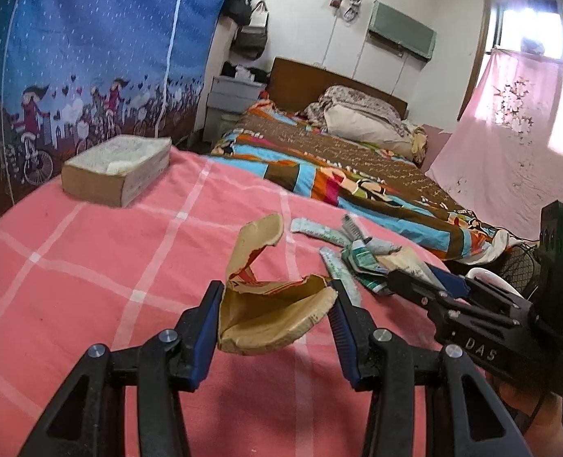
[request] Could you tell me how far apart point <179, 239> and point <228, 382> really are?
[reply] 121 millimetres.
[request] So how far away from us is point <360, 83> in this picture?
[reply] 2063 millimetres.
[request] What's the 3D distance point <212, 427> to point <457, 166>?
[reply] 1864 millimetres.
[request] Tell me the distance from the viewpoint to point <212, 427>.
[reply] 91 millimetres.
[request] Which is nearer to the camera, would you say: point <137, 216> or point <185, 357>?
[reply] Point <185, 357>.
